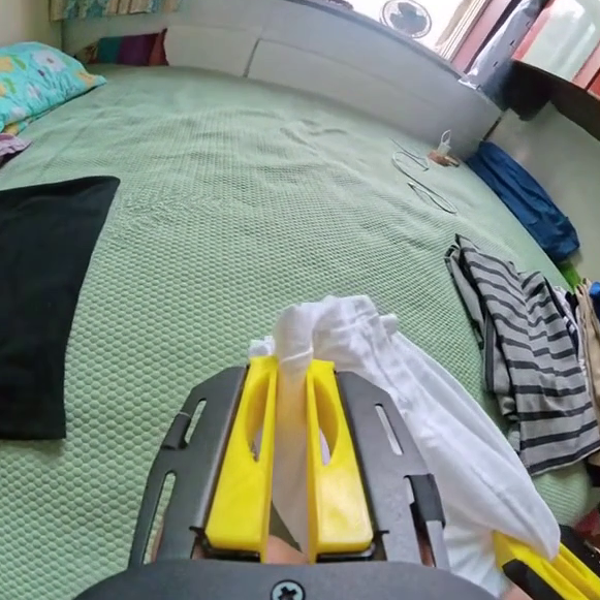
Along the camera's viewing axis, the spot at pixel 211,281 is 0.303 metres out.
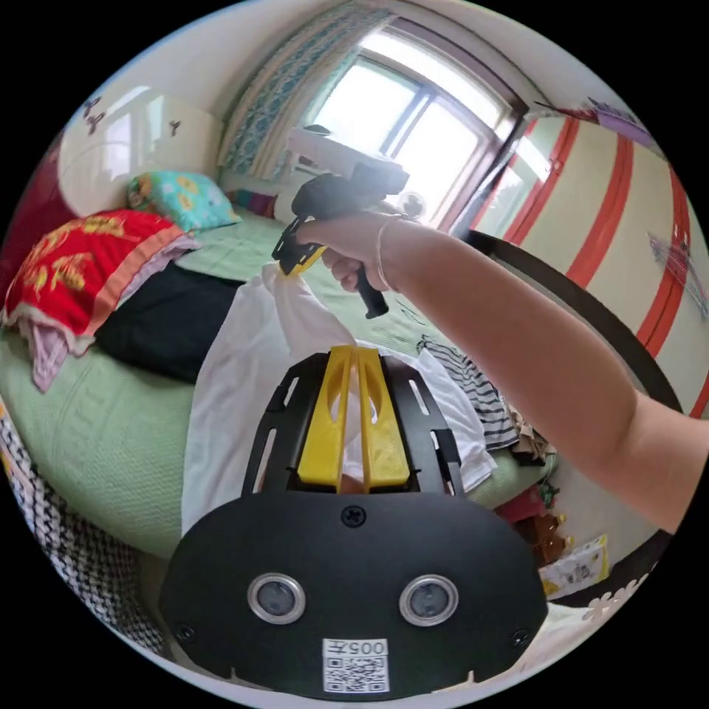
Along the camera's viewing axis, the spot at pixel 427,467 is 0.064 metres out.
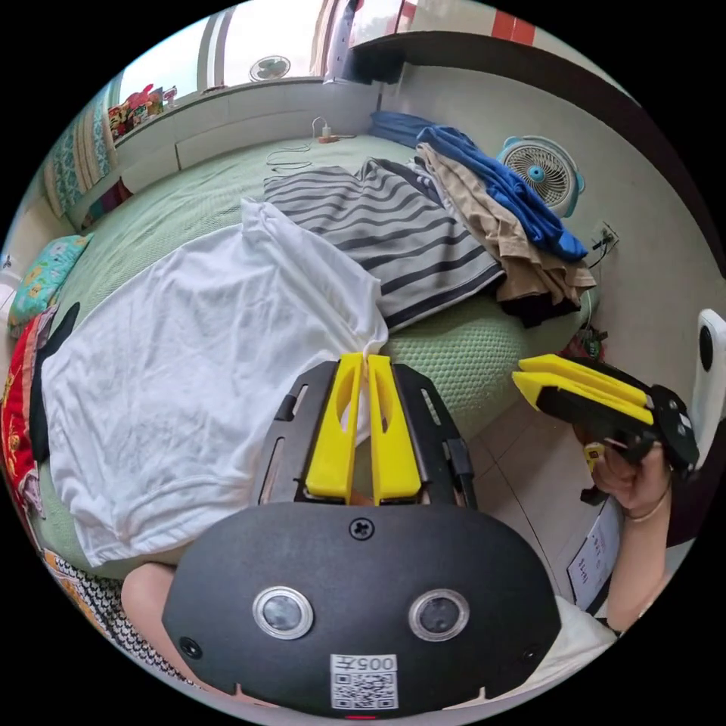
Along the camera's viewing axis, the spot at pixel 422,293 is 0.233 metres out.
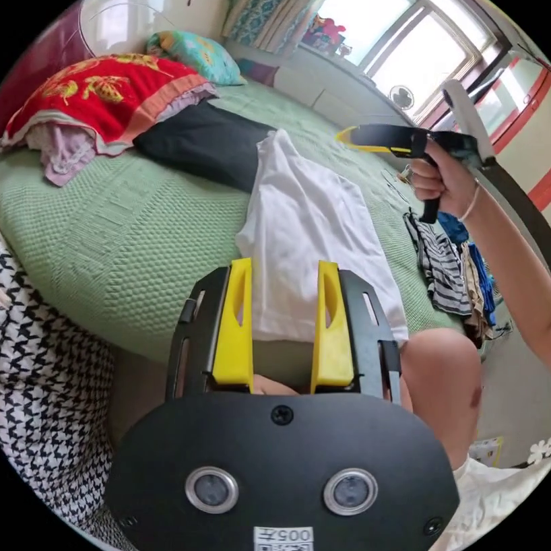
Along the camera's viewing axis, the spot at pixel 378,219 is 0.510 metres out.
